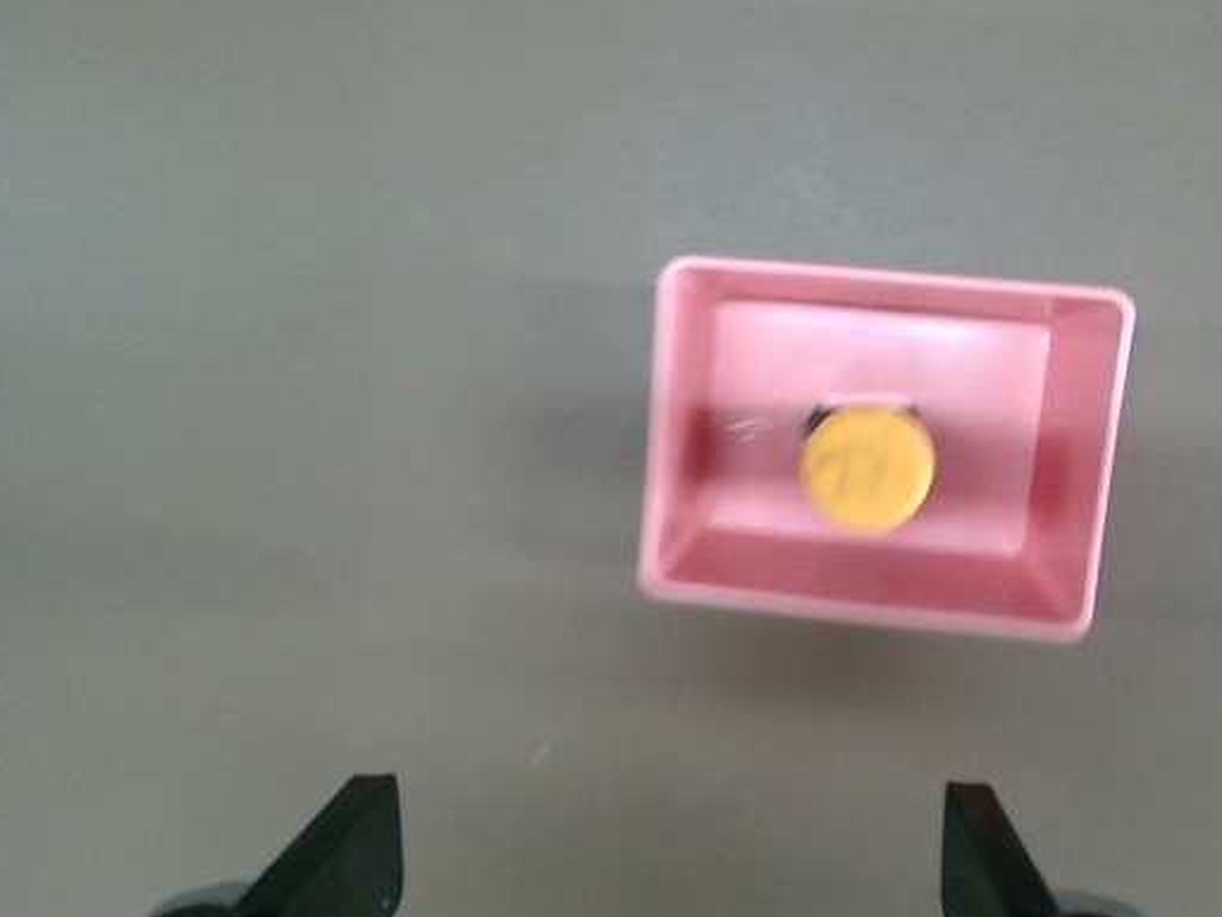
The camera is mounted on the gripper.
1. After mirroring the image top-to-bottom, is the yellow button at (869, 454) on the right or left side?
right
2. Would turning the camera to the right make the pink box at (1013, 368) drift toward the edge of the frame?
no
